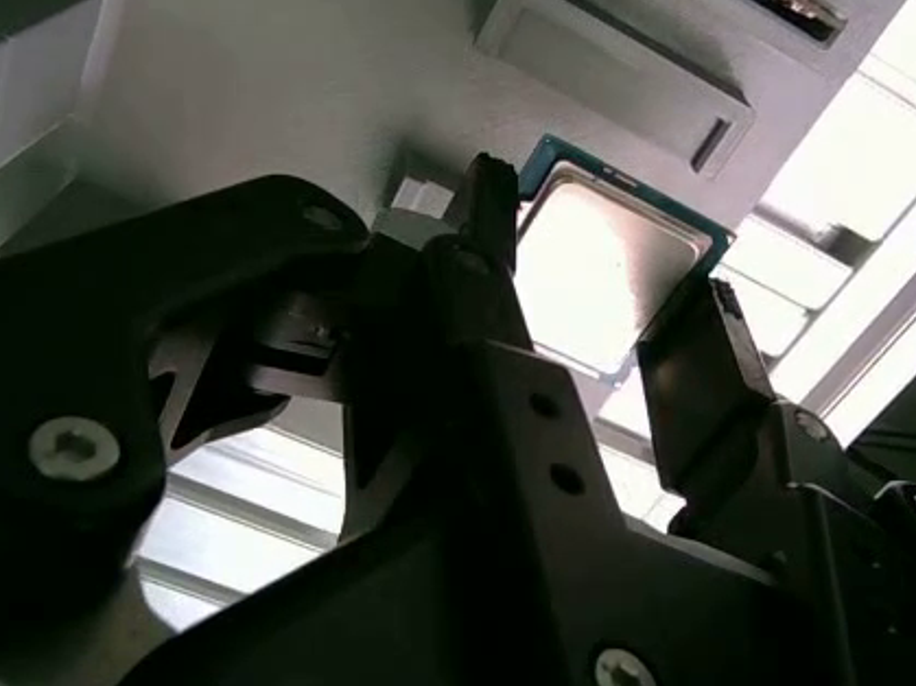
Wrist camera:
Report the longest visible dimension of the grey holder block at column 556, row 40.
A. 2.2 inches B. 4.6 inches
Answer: A
